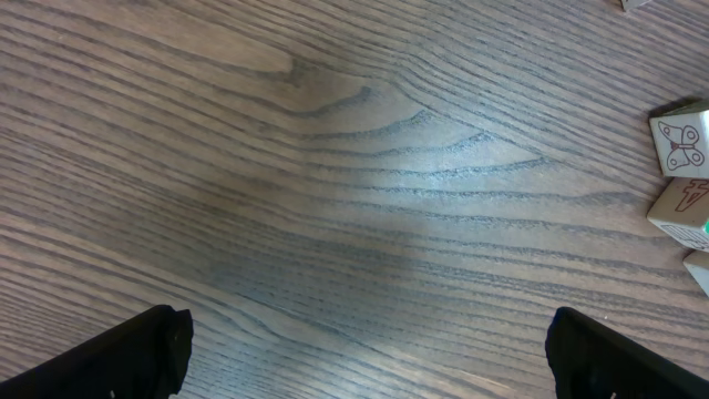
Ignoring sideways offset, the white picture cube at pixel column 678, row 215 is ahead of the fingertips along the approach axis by 7.6 cm.
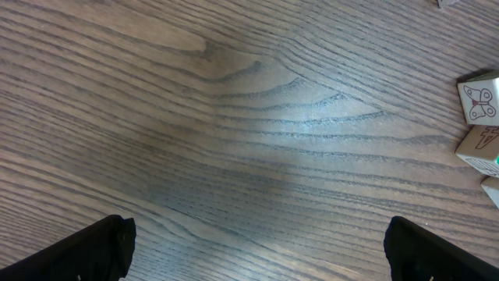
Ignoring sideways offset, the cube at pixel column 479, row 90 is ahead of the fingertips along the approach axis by 9.0 cm.
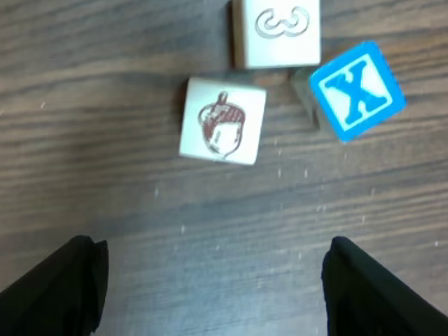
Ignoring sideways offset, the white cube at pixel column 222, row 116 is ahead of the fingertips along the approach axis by 6.4 cm.
